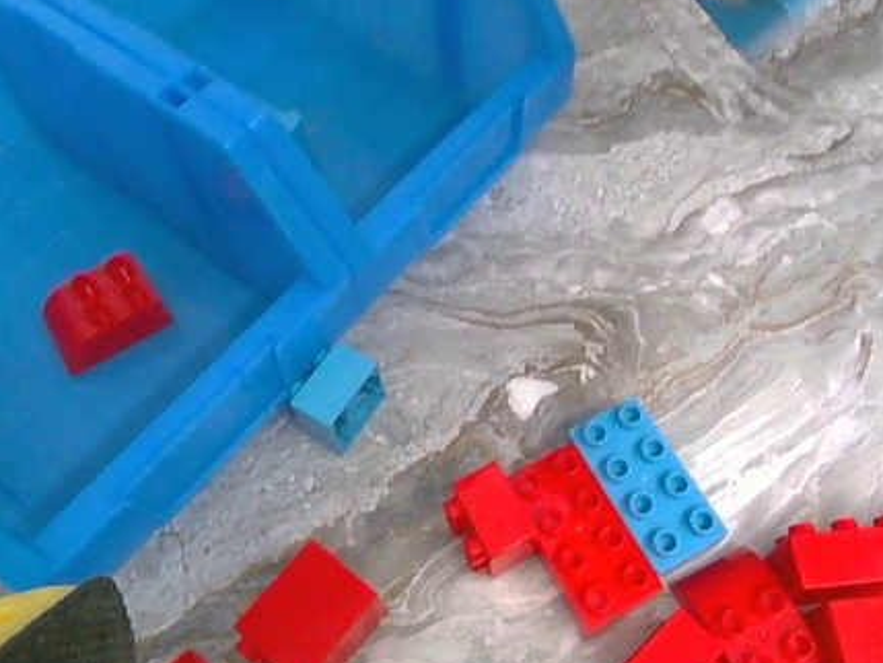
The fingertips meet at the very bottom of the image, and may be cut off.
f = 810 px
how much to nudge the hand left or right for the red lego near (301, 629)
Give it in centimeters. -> 7.0 centimeters to the left
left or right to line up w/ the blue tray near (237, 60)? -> Left
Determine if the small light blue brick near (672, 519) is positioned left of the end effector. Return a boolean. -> False
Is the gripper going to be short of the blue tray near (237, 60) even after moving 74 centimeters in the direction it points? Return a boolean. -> False
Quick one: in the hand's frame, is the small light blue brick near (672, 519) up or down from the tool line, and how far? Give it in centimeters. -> 12.0 centimeters down
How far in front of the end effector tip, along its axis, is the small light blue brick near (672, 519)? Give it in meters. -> Around 0.172 meters
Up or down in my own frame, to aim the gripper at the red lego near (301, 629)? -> Down
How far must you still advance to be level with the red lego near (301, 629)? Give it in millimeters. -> Around 130 millimeters
